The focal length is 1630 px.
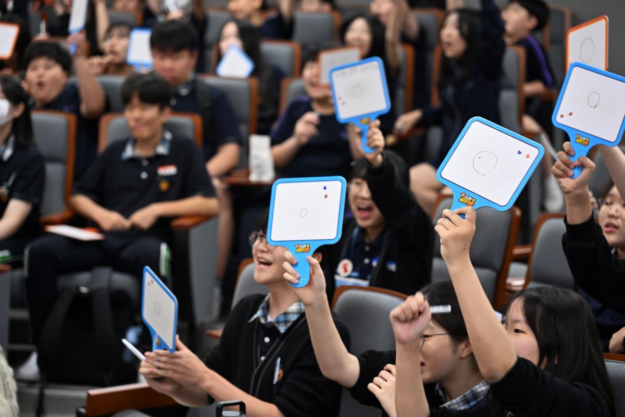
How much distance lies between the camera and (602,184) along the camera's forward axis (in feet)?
18.3

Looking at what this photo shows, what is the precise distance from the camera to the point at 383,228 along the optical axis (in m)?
5.26

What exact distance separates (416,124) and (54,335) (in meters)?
3.23

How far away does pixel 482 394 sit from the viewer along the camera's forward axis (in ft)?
10.9

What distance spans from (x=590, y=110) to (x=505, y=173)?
717 millimetres

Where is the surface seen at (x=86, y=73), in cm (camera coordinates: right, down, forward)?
(-110, -66, 798)

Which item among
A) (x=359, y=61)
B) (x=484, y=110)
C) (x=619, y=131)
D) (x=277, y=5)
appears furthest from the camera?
(x=277, y=5)

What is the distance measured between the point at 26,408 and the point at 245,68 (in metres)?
3.70

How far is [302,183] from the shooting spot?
349 cm

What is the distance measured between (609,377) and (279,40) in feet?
27.5

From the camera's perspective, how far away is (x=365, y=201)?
5168 millimetres

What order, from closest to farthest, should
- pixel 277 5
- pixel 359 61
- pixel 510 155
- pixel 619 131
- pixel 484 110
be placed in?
pixel 510 155
pixel 619 131
pixel 359 61
pixel 484 110
pixel 277 5

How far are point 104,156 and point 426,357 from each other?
3.88 m

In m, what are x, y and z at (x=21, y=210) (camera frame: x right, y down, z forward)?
(-1.22, 0.01, 6.84)

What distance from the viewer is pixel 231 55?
9437 mm

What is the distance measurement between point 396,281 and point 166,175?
7.02 feet

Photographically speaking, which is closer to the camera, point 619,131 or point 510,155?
point 510,155

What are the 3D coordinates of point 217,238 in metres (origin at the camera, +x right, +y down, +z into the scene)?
(-0.42, 0.14, 7.29)

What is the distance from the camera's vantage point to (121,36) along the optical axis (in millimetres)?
9336

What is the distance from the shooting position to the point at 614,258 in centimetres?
403

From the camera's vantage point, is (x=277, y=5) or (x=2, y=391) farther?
(x=277, y=5)

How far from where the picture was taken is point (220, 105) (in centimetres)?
813

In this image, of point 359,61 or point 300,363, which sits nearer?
point 300,363
